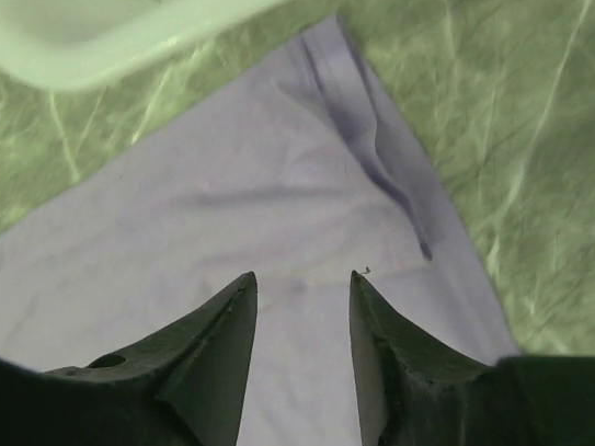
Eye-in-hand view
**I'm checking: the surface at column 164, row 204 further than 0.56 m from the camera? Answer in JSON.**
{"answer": false}

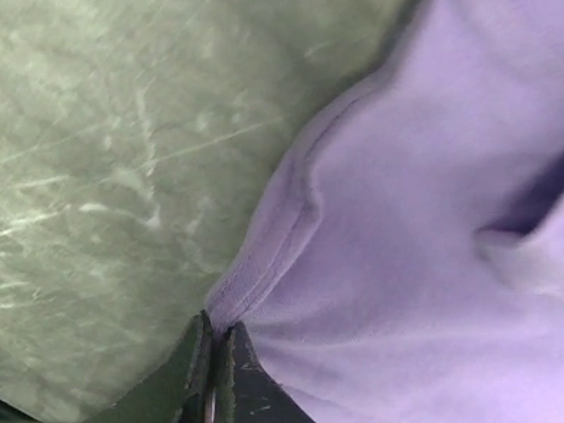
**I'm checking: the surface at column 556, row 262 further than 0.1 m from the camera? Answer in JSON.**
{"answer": true}

